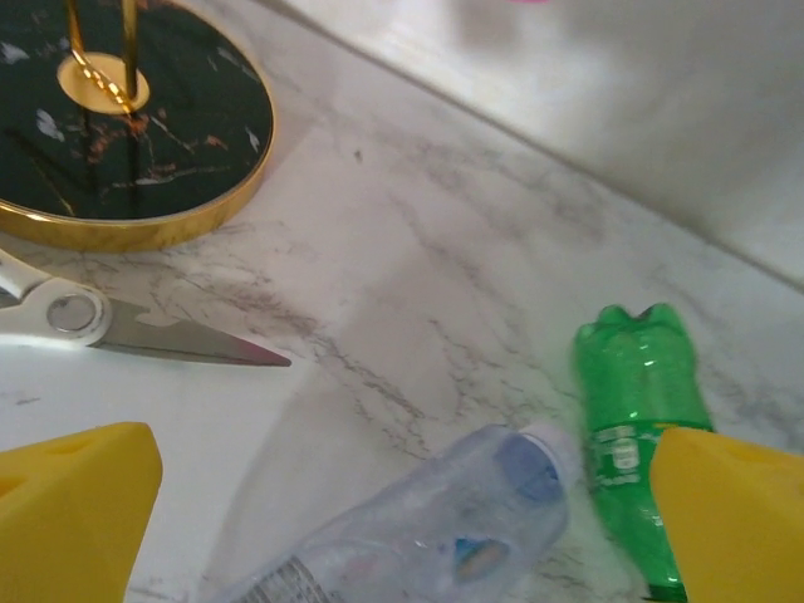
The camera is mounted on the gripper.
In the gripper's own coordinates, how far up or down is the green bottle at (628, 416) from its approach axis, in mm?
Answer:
Down: 95 mm
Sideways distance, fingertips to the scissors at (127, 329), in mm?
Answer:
Left: 112 mm
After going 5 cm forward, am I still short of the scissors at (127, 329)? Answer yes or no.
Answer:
Yes
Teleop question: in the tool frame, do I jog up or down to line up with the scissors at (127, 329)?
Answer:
Down
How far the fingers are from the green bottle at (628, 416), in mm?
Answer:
183 mm
